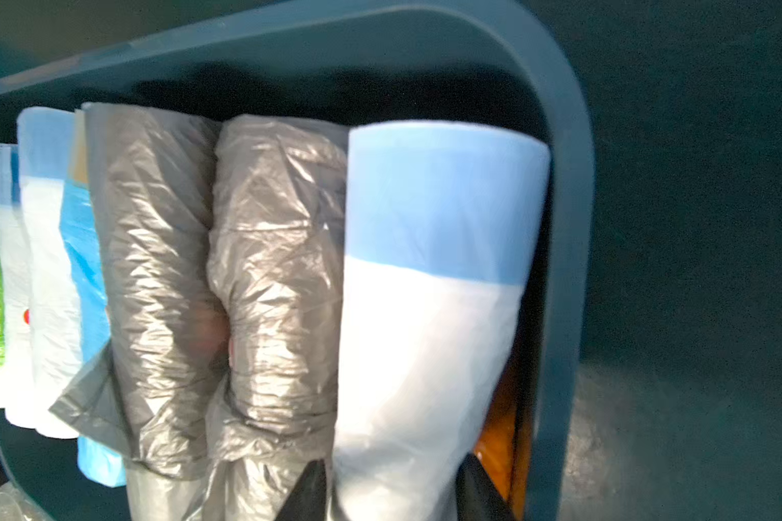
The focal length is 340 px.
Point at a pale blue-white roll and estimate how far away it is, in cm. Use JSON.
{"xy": [445, 198], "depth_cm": 7.2}
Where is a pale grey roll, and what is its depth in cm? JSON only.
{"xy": [275, 265], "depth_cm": 9.7}
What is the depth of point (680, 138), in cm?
12.4
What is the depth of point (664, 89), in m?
0.124
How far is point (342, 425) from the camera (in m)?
0.088
